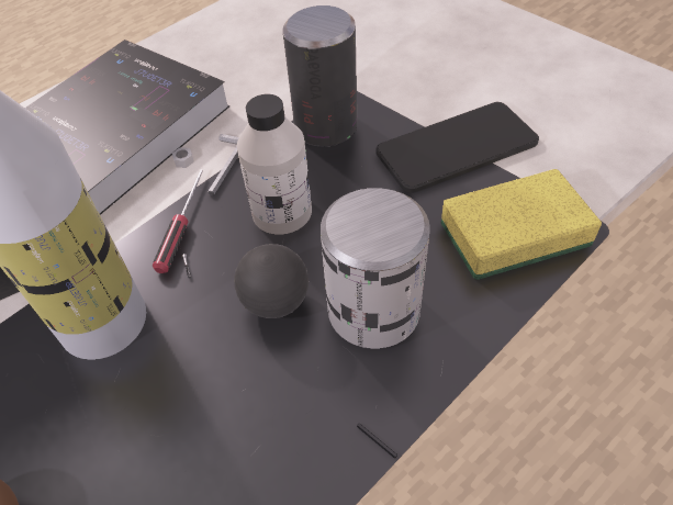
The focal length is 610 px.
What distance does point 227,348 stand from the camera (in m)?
0.485

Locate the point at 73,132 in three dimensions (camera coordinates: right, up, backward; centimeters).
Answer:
(-27.3, 12.5, -61.2)

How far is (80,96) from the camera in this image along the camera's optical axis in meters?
0.650

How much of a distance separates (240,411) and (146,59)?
1.437 feet

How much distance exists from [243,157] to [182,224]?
0.333ft

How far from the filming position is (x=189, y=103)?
63.1 cm

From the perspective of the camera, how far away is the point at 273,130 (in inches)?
18.98

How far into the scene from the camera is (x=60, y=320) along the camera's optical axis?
436 millimetres

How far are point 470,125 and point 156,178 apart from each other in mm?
322

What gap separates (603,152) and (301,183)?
0.297m

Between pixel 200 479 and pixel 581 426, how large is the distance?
112.4 cm

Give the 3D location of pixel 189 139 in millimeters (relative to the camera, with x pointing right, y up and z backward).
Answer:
(-158, 121, -645)

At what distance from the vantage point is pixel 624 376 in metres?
1.409

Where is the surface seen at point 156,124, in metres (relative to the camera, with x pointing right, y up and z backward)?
(-0.185, 0.131, -0.613)

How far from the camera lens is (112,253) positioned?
1.442 feet

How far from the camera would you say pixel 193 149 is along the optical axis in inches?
25.05

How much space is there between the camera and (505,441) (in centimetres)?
132.3
